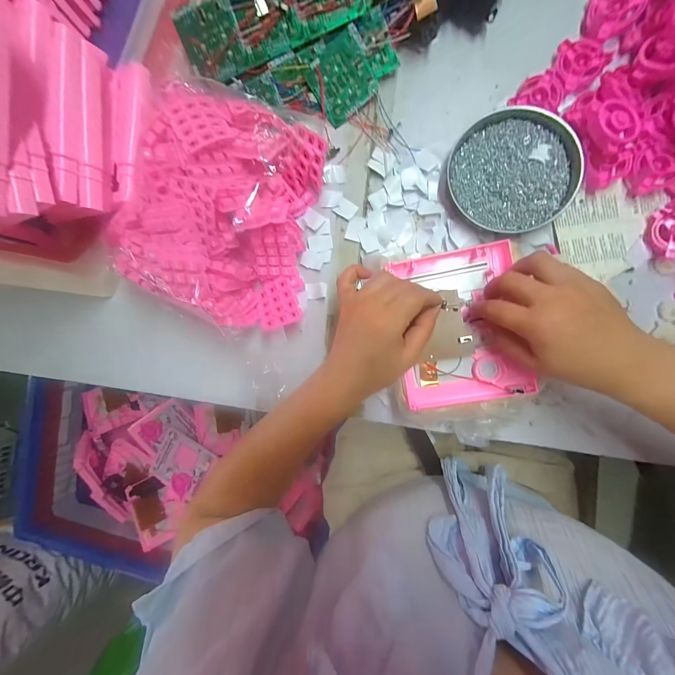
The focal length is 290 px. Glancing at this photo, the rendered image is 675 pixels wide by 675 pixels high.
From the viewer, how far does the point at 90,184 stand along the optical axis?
0.306 metres

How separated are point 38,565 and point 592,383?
1178 millimetres

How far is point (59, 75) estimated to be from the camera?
28.2cm

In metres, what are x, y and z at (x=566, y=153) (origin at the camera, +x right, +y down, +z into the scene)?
(0.250, -0.201, 0.312)

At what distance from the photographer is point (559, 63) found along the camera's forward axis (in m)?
0.315

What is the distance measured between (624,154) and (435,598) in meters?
0.461

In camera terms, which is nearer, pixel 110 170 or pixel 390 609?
pixel 390 609

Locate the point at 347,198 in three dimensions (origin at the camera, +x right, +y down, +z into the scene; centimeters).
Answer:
(1.2, -17.1, 35.1)

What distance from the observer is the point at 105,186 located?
1.074 ft

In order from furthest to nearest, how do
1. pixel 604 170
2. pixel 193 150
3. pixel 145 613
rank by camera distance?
pixel 604 170
pixel 193 150
pixel 145 613

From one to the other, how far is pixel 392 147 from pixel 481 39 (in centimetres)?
16.1

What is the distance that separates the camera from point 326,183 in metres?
0.354

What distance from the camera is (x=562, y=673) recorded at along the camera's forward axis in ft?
0.515

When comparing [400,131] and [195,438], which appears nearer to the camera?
[400,131]

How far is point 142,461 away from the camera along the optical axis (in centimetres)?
77.4

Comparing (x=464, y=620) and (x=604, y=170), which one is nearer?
(x=464, y=620)

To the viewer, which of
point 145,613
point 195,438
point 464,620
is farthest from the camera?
point 195,438

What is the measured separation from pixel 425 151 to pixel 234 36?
26.5 centimetres

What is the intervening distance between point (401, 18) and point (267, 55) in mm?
159

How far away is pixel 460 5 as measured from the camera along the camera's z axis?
0.330m

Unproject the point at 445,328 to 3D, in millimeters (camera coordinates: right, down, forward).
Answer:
(119, -10, 316)

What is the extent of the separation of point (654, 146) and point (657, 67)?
0.236ft

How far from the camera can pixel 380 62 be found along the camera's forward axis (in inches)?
13.53
